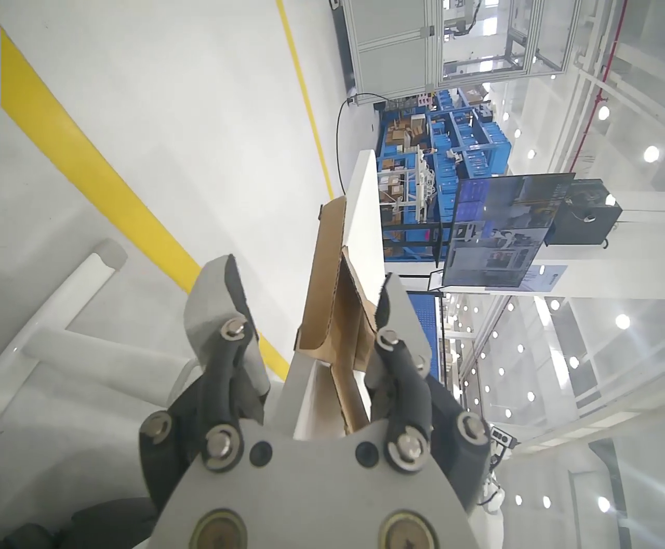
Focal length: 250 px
Prompt: Give me the depth of point (247,526).
Response: 4.5 centimeters

Prompt: distance camera point (93,469)
Response: 48.0 centimeters

Prompt: What's the length of the vector from point (567,372) to point (360,446)?
Response: 639.1 centimeters

Prompt: Guess how far point (255,165) is from the lens.
Response: 111.5 centimeters

Prompt: How far away from the viewer does point (567,372) sit?
Response: 422.7 centimeters

